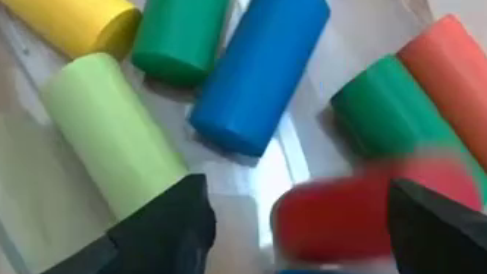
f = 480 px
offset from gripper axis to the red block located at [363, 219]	right 2 centimetres; down 2 centimetres
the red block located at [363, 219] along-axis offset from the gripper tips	2 centimetres
